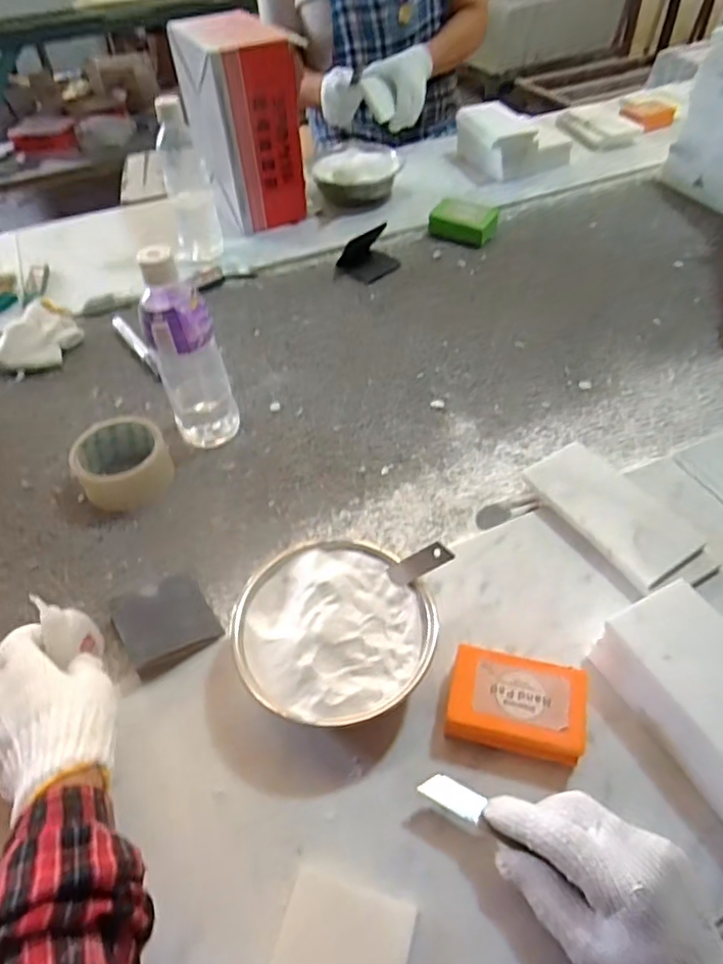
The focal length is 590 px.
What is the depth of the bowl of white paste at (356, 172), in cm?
102.7
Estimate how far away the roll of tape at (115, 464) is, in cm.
59.4
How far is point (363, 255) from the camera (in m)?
0.854
